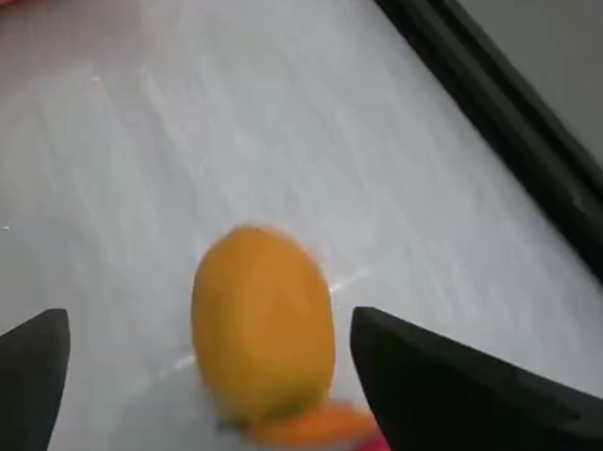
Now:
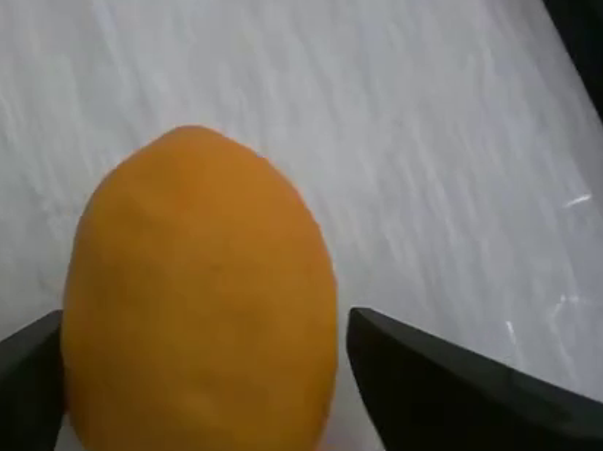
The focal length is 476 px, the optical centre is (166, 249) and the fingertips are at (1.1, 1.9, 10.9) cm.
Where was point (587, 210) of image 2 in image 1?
[521, 243]
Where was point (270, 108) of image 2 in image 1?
[301, 204]
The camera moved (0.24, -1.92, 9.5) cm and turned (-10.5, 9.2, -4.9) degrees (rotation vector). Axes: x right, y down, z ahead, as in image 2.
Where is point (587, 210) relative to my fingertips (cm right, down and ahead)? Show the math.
Same point in image 1: (521, 243)
Lens distortion: small
Corrected for the turn = (521, 243) rotated by (10.5, -9.2, 4.9) degrees = (420, 184)
Shift in x = 420 - 587 = -167 px
Pixels from centre = 420 - 166 = 254 px
Depth = (focal length × move right - pixels from centre × move ahead) / shift = (476 × 0.24 - 254 × 9.5) / (-167) = (114.24 - 2413) / (-167) = -2298.76 / (-167) = 13.8 cm
Right of the camera ≈ 12.4 cm
Down from the camera ≈ -1.1 cm
Offset = (right, down, depth) - fingertips = (12.4, -1.1, 13.8) - (1.1, 1.9, 10.9) = (11.3, -3.0, 2.9) cm
Between the fingers? no
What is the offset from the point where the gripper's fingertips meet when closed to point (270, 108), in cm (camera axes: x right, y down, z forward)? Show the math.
Same point in image 1: (301, 204)
Lens distortion: small
Corrected for the turn = (301, 204) rotated by (10.5, -9.2, 4.9) degrees = (231, 125)
Shift in x = 231 - 270 = -39 px
Pixels from centre = 231 - 166 = 65 px
Depth = (focal length × move right - pixels from centre × move ahead) / shift = (476 × 0.24 - 65 × 9.5) / (-39) = (114.24 - 617.5) / (-39) = -503.26 / (-39) = 12.9 cm
Right of the camera = (x - centre x) × depth / focal length = (270 - 166) × 12.9 / 476 = 2.8 cm
Down from the camera = (y - centre y) × depth / focal length = (108 - 249) × 12.9 / 476 = -3.8 cm
Offset = (right, down, depth) - fingertips = (2.8, -3.8, 12.9) - (1.1, 1.9, 10.9) = (1.7, -5.7, 2.0) cm
Between the fingers? no
